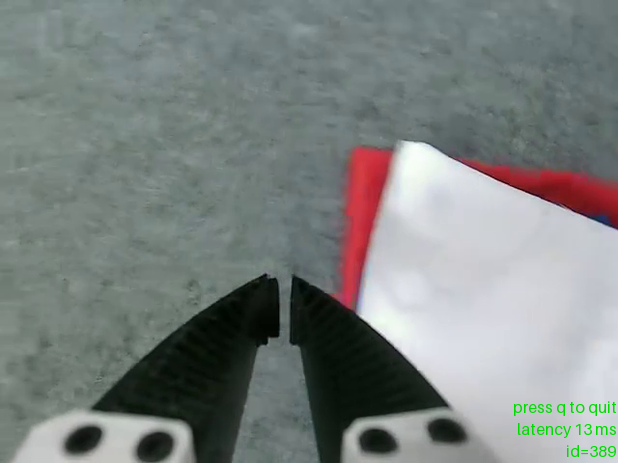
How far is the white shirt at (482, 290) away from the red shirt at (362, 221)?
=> ~67 millimeters
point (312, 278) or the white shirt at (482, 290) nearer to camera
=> the white shirt at (482, 290)
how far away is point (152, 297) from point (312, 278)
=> ~91 millimeters
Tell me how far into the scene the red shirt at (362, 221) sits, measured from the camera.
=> ~234 millimeters
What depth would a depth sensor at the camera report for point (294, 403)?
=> ~248 millimeters
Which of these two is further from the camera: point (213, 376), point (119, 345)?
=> point (119, 345)
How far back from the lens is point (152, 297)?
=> ~248 millimeters
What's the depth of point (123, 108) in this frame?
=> ~245 millimeters
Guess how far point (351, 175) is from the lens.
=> ~242 millimeters
